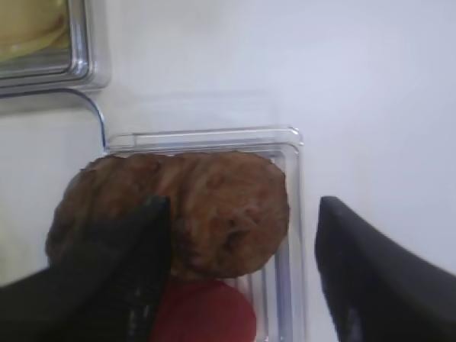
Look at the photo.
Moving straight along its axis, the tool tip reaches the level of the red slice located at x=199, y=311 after 0.096 m.
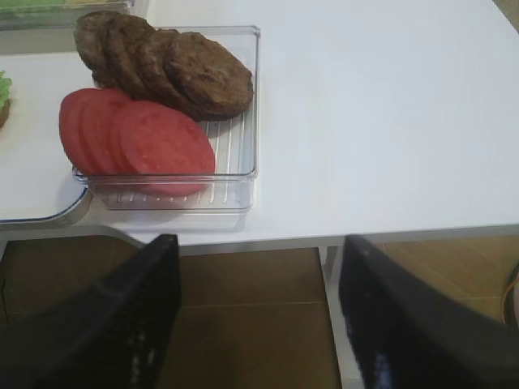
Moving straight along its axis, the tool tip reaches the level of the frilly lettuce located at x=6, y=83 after 0.291 m.
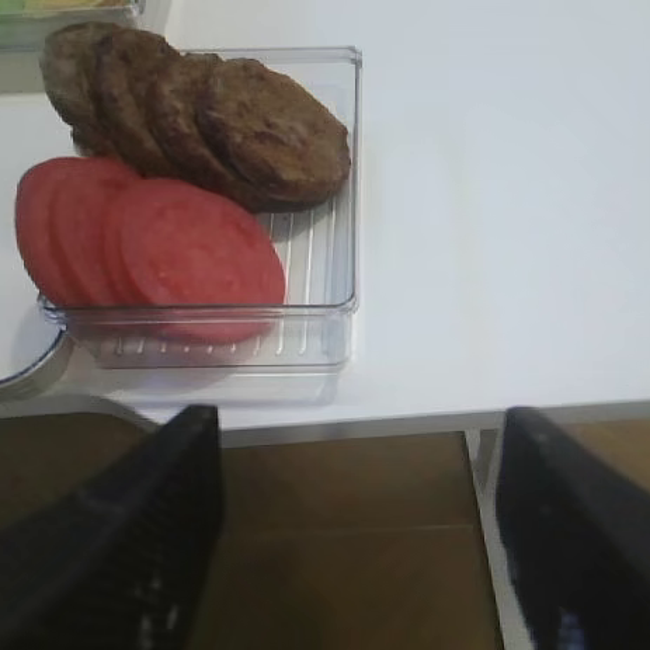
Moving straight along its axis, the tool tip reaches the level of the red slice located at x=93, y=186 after 0.208 m.
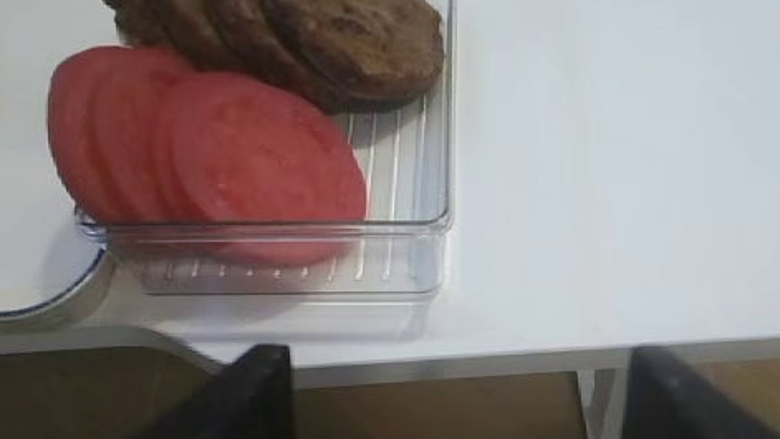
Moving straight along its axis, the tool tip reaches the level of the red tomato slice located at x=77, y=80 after 0.187 m.
